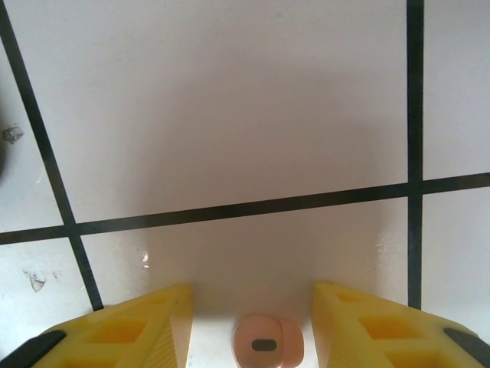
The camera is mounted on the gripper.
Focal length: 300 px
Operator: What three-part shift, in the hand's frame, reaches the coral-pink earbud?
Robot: Right 0.005 m / down 0.006 m / back 0.012 m
